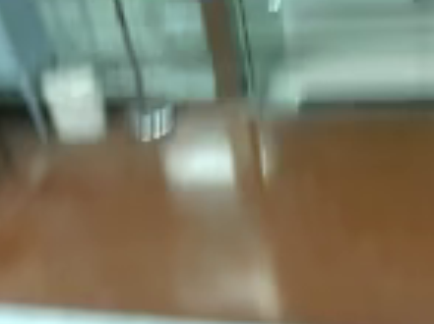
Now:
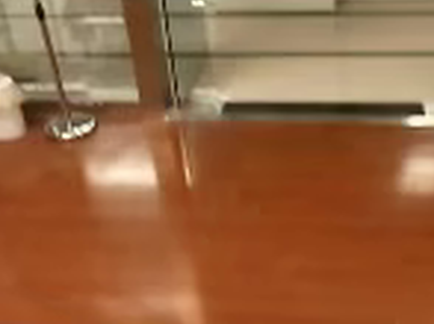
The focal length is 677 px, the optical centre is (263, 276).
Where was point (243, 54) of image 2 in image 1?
[321, 45]
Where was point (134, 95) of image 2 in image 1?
[211, 90]
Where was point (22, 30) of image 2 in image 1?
[104, 31]
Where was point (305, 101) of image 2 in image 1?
[384, 92]
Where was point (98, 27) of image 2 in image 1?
[177, 23]
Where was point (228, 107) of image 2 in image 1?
[306, 102]
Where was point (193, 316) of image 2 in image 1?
[269, 306]
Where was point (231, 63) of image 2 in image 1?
[309, 55]
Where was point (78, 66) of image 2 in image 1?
[157, 63]
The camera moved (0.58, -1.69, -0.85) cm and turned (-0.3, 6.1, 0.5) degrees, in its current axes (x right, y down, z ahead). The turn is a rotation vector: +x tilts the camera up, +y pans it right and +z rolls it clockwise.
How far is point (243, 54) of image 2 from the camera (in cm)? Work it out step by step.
Match in image 1: (321, 45)
Lens distortion: small
Corrected for the turn = (321, 45) rotated by (0.3, -6.1, -0.5) degrees = (247, 42)
Parallax in y = 42 - 54 = -12 px
Pixels from centre = 42 - 276 = -234 px
Depth = (focal length × move down - pixels from centre × move ahead) / parallax = (677 × (-1.69) - (-234) × (-0.85)) / (-12) = (-1144.13 - 198.9) / (-12) = -1343.03 / (-12) = 111.9 cm
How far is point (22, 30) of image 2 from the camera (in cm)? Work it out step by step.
Match in image 1: (104, 31)
Lens distortion: small
Corrected for the turn = (104, 31) rotated by (0.3, -6.1, -0.5) degrees = (23, 21)
Parallax in y = 21 - 30 = -9 px, too small to triangulate
Depth ≈ 115.3 cm
